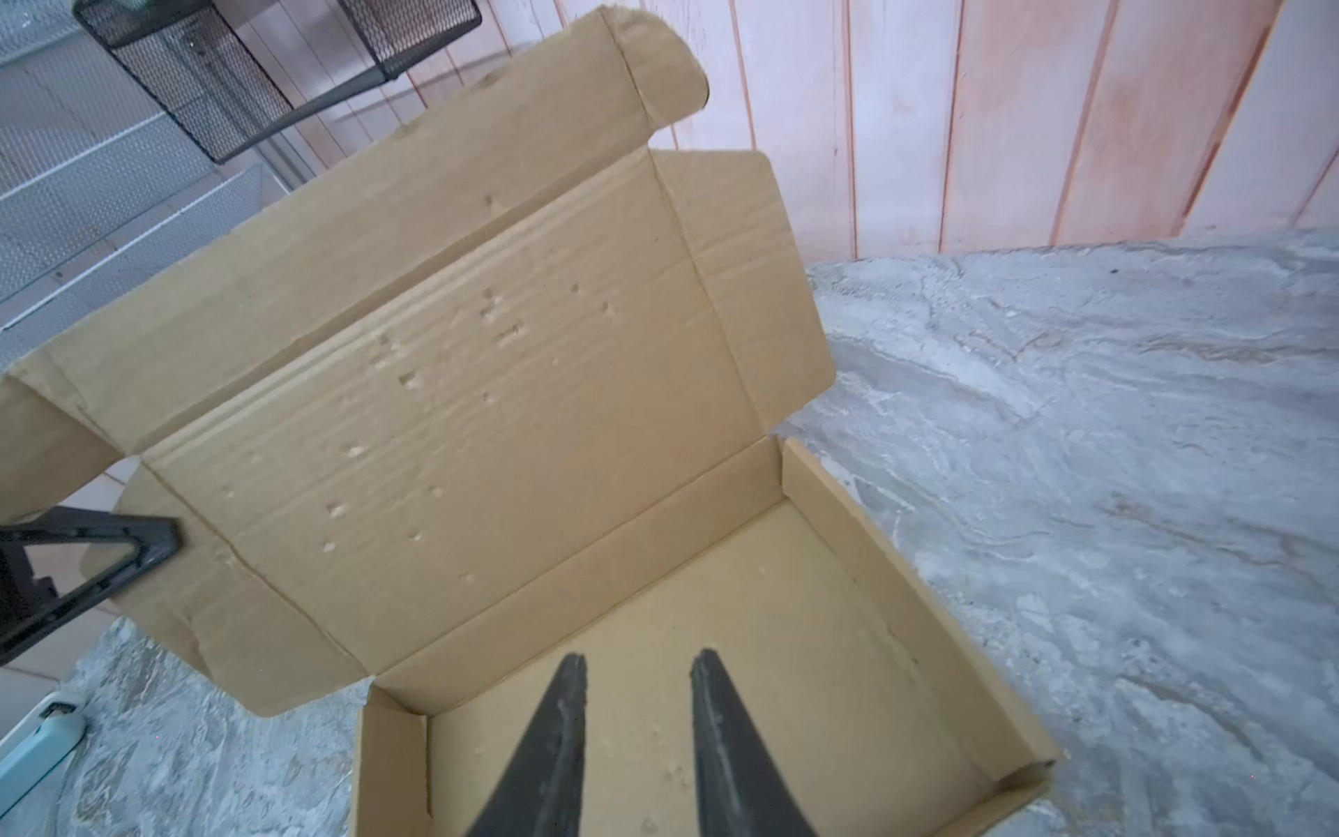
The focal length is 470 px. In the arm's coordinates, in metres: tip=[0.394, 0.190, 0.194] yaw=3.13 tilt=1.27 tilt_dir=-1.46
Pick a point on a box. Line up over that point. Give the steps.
Box: at (448, 396)
Where the gripper would land: (776, 805)
Error right in the picture ≈ -0.093 m
Error up in the picture ≈ 0.124 m
Picture right, in the arm's axes = (cos(yaw), sin(yaw)) = (cos(3.13), sin(3.13)) = (-1.000, 0.012)
Picture up, in the arm's axes = (-sin(yaw), cos(yaw)) = (-0.012, -1.000)
Move = error right × picture right + error up × picture up = -0.093 × (-1.000, 0.012) + 0.124 × (-0.012, -1.000) = (0.092, -0.125) m
New position = tip + move = (0.394, 0.190) + (0.092, -0.125) = (0.486, 0.065) m
Length of the move = √(0.092² + (-0.125)²) = 0.155 m
Lined up before the move (within 0.02 m)? 0.155 ≥ 0.02, so no
